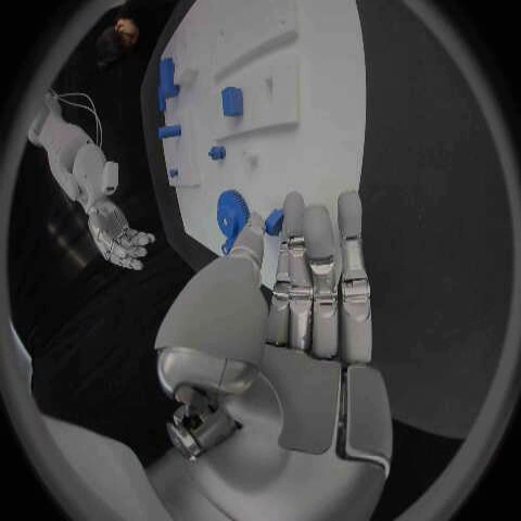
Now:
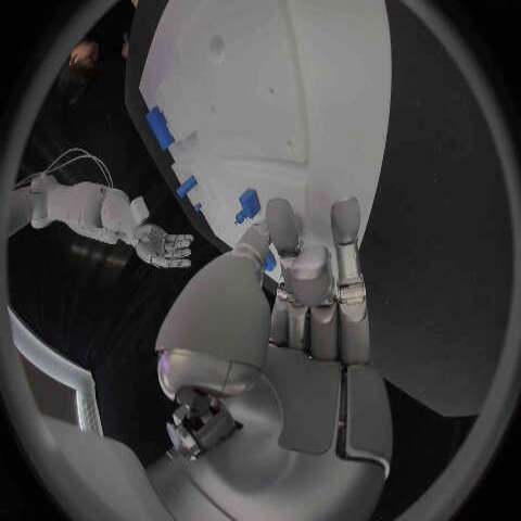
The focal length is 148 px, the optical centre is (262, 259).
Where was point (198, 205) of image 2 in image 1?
[174, 171]
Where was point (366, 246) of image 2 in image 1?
[370, 118]
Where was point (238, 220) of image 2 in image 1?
[213, 153]
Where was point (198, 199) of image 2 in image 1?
[176, 165]
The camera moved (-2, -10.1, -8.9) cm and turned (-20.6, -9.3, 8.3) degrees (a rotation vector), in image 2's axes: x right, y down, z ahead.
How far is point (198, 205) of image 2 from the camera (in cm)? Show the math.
Match in image 1: (174, 171)
Lens distortion: too large to triangulate
Depth by eye ≈ 29.7 cm
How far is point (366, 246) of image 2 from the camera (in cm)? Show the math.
Match in image 1: (370, 118)
Lens distortion: too large to triangulate
Depth by eye ≈ 11.2 cm
